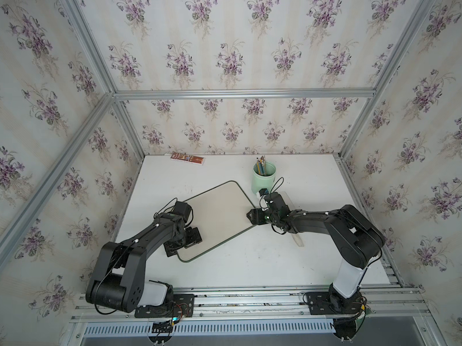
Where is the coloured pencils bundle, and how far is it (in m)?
(261, 163), 0.953 m
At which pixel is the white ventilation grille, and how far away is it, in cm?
(88, 329), 70.3 cm
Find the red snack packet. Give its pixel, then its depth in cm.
(192, 159), 120.0 cm
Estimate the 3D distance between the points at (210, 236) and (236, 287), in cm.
22.7
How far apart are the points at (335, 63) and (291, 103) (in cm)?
24.1
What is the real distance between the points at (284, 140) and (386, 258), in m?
0.730
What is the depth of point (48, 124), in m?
0.655
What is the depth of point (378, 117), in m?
0.995
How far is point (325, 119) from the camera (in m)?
1.111
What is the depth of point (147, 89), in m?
0.976
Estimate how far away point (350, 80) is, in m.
0.953
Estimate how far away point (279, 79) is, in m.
0.954
